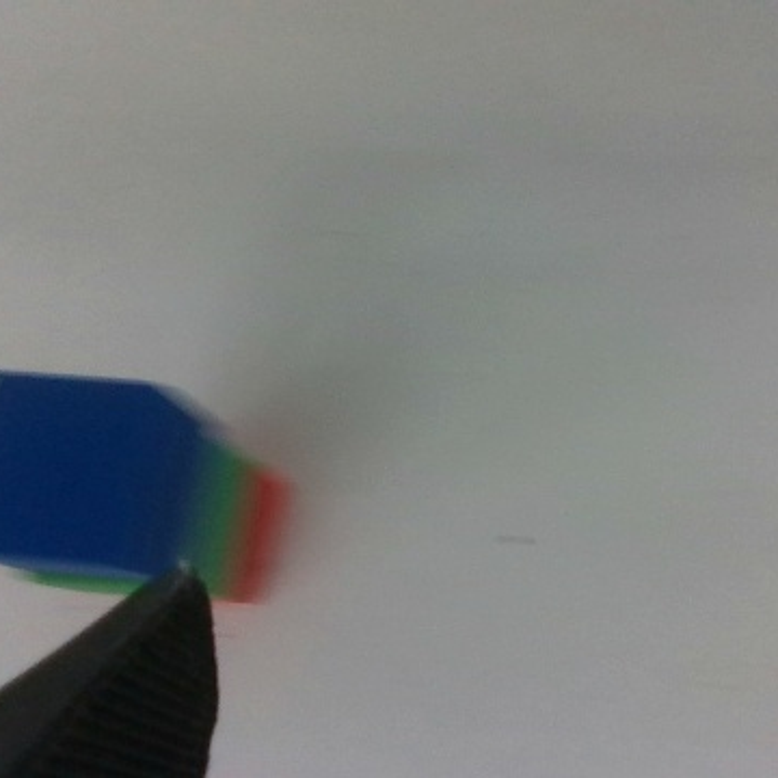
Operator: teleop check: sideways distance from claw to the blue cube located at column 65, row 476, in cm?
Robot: Estimate: 11.0 cm to the left.
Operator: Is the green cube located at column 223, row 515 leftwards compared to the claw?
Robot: Yes
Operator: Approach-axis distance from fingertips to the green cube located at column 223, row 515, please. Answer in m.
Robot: That'd be 0.199 m.
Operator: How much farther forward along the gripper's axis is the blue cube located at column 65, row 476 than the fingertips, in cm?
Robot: Approximately 13.7 cm.
